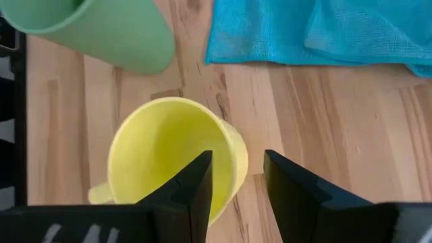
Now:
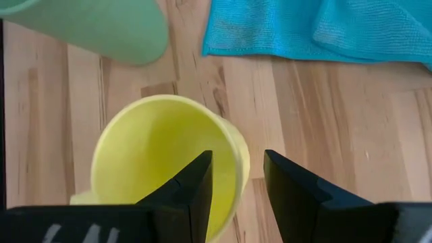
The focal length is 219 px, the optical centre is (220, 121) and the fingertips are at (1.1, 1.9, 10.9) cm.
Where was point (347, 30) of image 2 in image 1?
[335, 37]
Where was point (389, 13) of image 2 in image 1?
[370, 21]
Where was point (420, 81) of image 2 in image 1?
[403, 81]
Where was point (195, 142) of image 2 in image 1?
[199, 141]
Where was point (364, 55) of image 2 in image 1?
[351, 59]
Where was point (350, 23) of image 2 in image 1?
[337, 31]
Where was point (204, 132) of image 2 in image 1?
[207, 132]
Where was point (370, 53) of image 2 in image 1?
[356, 57]
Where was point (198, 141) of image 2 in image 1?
[202, 140]
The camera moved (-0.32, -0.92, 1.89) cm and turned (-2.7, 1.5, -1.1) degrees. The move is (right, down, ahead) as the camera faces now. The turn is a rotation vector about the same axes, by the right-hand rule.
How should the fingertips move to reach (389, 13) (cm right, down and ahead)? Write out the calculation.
Match in image 1: (370, 21)
Lens distortion: small
Corrected for the turn = (370, 21) rotated by (2.7, -1.5, 1.1) degrees = (367, 13)
Disparity in x = 367 - 389 = -22 px
Pixels from centre = 367 - 220 = 147 px
Depth = (focal length × move right - pixels from centre × move ahead) / disparity = (219 × (-0.32) - 147 × 1.89) / (-22) = (-70.08 - 277.83) / (-22) = -347.91 / (-22) = 15.8 cm
Right of the camera ≈ 12.4 cm
Down from the camera ≈ -7.9 cm
From the fingertips = (right, down, depth) - fingertips = (12.4, -7.9, 15.8) - (1.1, 1.9, 10.9) = (11.3, -9.8, 4.9) cm
Between the fingers? no
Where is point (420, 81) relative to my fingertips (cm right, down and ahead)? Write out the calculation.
Match in image 1: (403, 81)
Lens distortion: small
Corrected for the turn = (403, 81) rotated by (2.7, -1.5, 1.1) degrees = (396, 75)
Disparity in x = 396 - 420 = -24 px
Pixels from centre = 396 - 220 = 176 px
Depth = (focal length × move right - pixels from centre × move ahead) / disparity = (219 × (-0.32) - 176 × 1.89) / (-24) = (-70.08 - 332.64) / (-24) = -402.72 / (-24) = 16.8 cm
Right of the camera ≈ 15.5 cm
Down from the camera ≈ -3.1 cm
From the fingertips = (right, down, depth) - fingertips = (15.5, -3.1, 16.8) - (1.1, 1.9, 10.9) = (14.4, -5.0, 5.9) cm
Between the fingers? no
